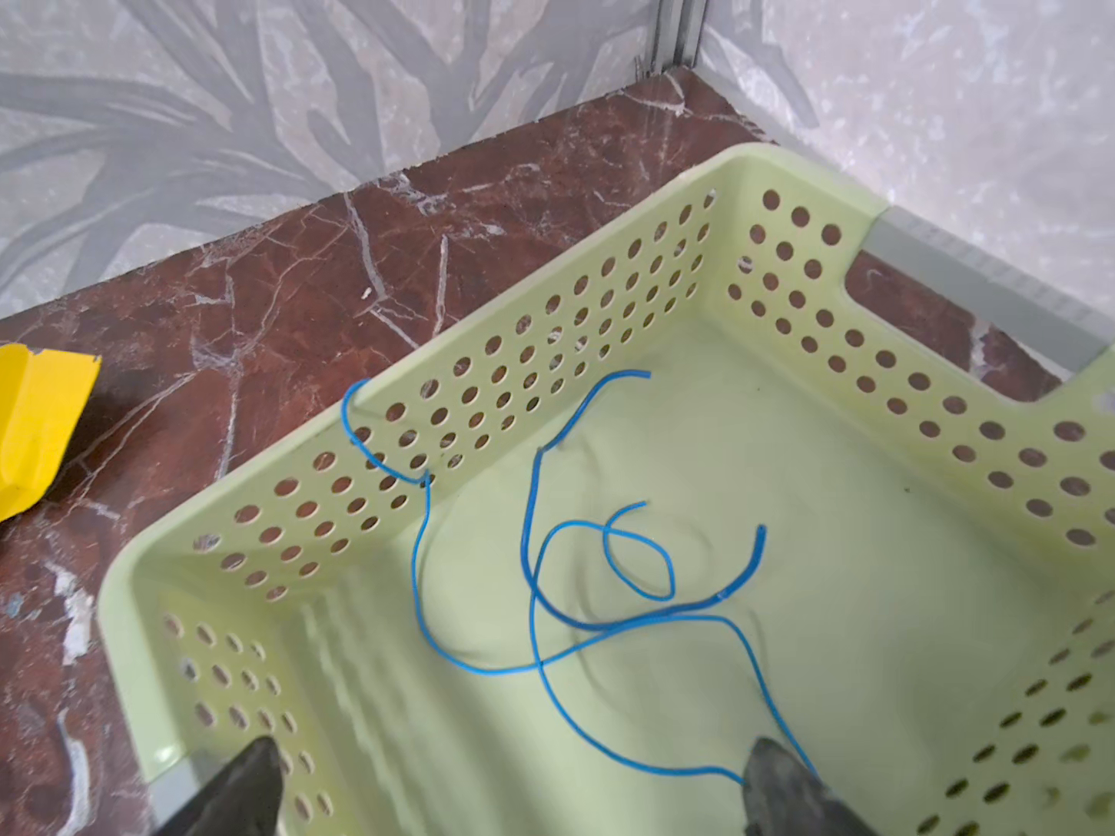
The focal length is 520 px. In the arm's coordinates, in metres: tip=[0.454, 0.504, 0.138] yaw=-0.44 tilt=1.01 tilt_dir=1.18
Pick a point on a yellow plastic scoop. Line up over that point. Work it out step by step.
Yellow plastic scoop: at (31, 392)
Spot straight below the gripper: (534, 781)
Offset right in the picture ≈ -0.269 m
Offset up in the picture ≈ 0.168 m
Picture right, in the arm's axes = (cos(yaw), sin(yaw)) = (cos(-0.44), sin(-0.44)) = (0.905, -0.426)
Picture up, in the arm's axes = (-sin(yaw), cos(yaw)) = (0.426, 0.905)
Move = offset right · picture right + offset up · picture up = -0.269 · (0.905, -0.426) + 0.168 · (0.426, 0.905) = (-0.172, 0.267) m
Goal = tip + move = (0.454, 0.504) + (-0.172, 0.267) = (0.282, 0.771) m
Distance to move = √((-0.172)² + 0.267²) = 0.318 m
Lined up to begin with (within 0.02 m)? 0.318 ≥ 0.02, so no
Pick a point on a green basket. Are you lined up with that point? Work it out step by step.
Green basket: at (994, 609)
Spot straight below the gripper: (534, 781)
Offset right in the picture ≈ 0.180 m
Offset up in the picture ≈ 0.055 m
Picture right, in the arm's axes = (cos(yaw), sin(yaw)) = (cos(-0.44), sin(-0.44)) = (0.905, -0.426)
Picture up, in the arm's axes = (-sin(yaw), cos(yaw)) = (0.426, 0.905)
Move = offset right · picture right + offset up · picture up = 0.180 · (0.905, -0.426) + 0.055 · (0.426, 0.905) = (0.186, -0.027) m
Goal = tip + move = (0.454, 0.504) + (0.186, -0.027) = (0.640, 0.477) m
Distance to move = √(0.186² + (-0.027)²) = 0.188 m
Lined up (within 0.02 m)? 0.188 ≥ 0.02, so no
